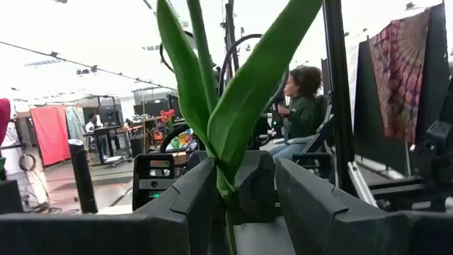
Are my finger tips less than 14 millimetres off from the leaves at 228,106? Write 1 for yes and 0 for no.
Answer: 0
